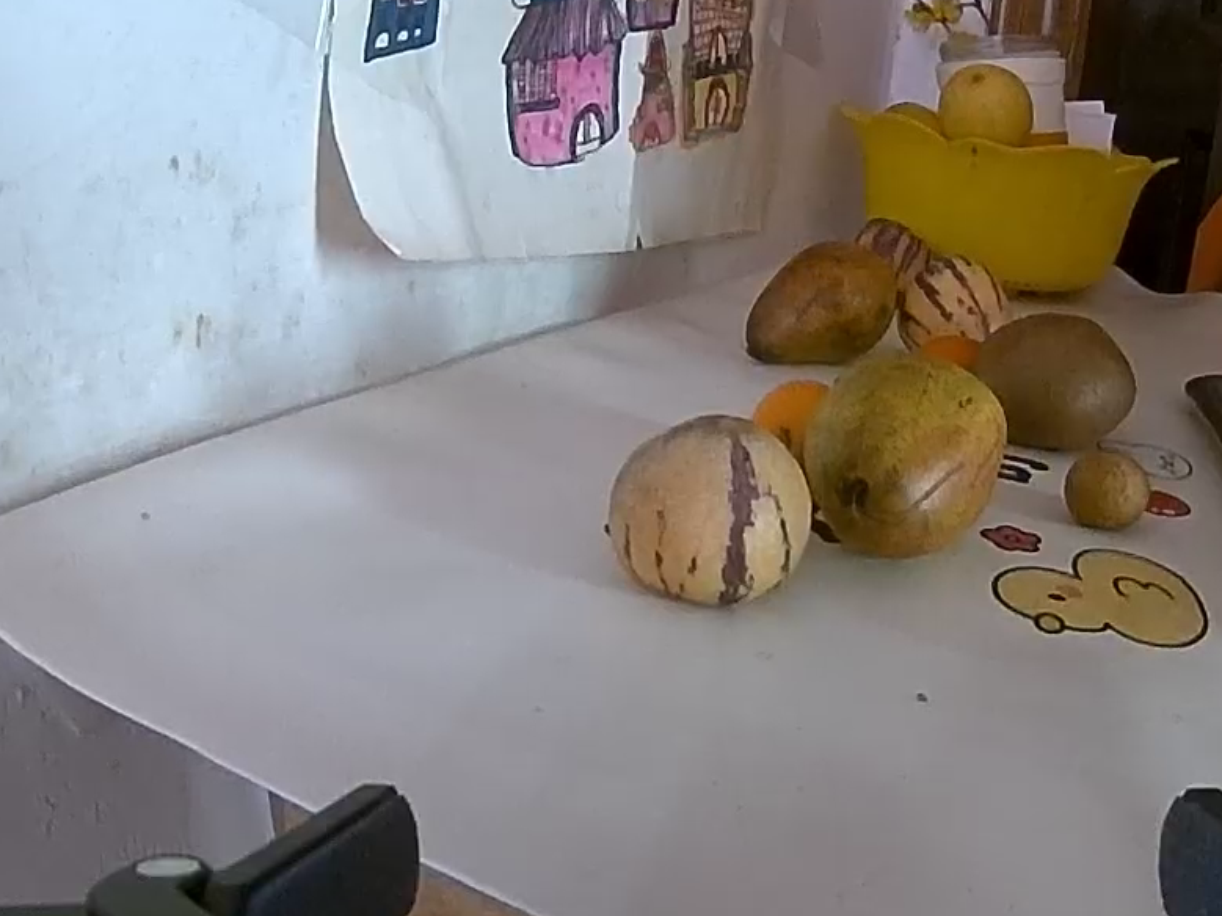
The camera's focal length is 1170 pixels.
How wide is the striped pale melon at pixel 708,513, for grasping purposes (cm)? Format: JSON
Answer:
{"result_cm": 4.8}
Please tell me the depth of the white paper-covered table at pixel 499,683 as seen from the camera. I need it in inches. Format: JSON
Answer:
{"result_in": 9.3}
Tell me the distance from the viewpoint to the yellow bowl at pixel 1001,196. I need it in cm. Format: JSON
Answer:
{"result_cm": 66.1}
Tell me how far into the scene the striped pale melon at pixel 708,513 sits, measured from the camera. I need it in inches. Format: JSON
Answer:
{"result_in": 10.3}
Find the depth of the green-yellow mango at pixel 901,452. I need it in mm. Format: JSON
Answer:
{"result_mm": 292}
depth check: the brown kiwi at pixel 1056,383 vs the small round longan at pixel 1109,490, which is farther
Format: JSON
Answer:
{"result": "brown kiwi"}
